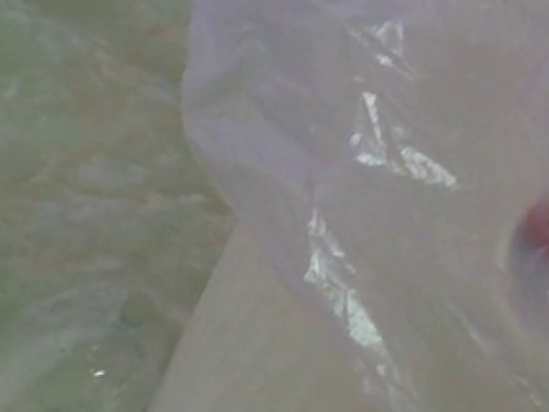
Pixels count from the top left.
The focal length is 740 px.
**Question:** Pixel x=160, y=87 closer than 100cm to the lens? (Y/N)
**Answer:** Y

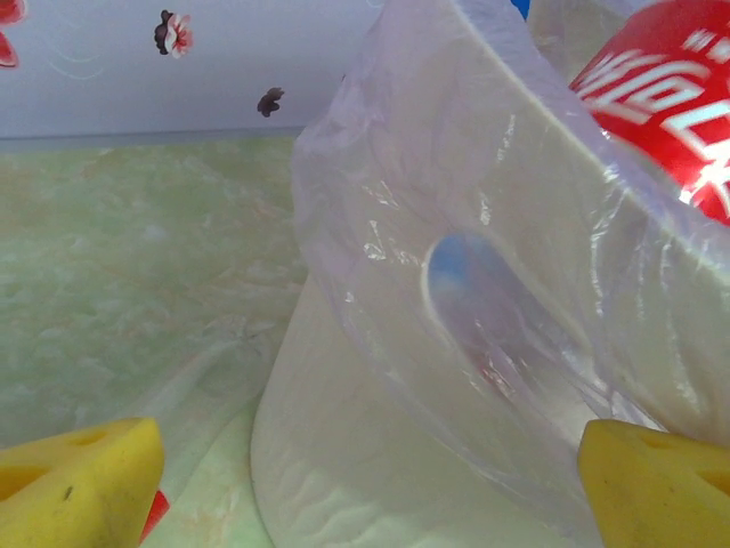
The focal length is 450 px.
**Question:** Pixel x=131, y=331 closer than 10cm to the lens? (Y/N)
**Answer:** N

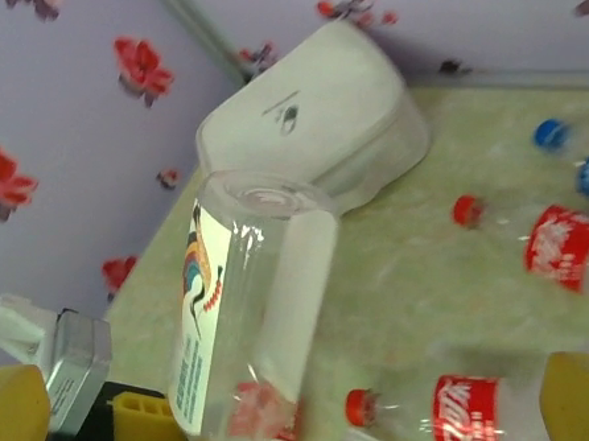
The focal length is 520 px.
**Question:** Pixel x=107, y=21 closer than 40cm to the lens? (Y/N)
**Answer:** N

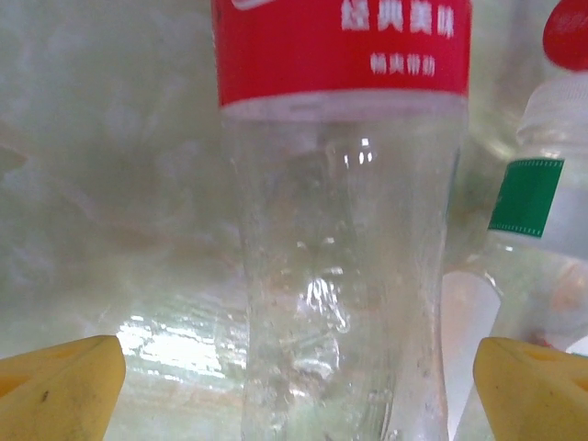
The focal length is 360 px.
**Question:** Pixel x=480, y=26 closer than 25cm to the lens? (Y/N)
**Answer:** Y

